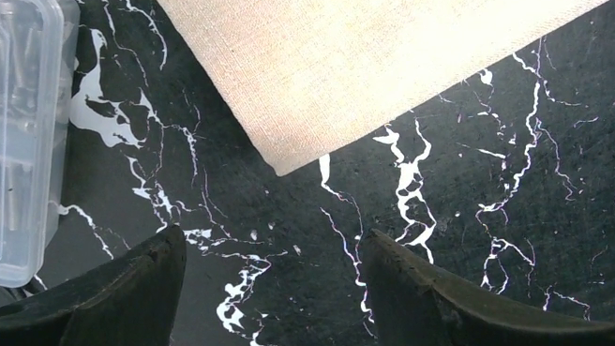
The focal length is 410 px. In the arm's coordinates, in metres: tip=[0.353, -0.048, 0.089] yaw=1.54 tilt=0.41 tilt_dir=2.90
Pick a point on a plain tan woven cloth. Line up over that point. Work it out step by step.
Plain tan woven cloth: pixel (331, 37)
Where the gripper would land: (263, 167)
Gap right in the image: about 0.031 m
Gap up in the image: about 0.060 m
Image right, in the arm's axes = (cos(yaw), sin(yaw)) = (cos(1.54), sin(1.54)) = (0.031, 1.000)
Image up, in the arm's axes = (-sin(yaw), cos(yaw)) = (-1.000, 0.031)
Move = gap right * image right + gap up * image up = 0.031 * (0.031, 1.000) + 0.060 * (-1.000, 0.031) = (-0.059, 0.033) m
Target = tip + move = (0.353, -0.048) + (-0.059, 0.033) = (0.294, -0.015) m
Distance to move = sqrt((-0.059)^2 + 0.033^2) = 0.068 m
Already lined up (within 0.02 m)? 0.068 >= 0.02, so no
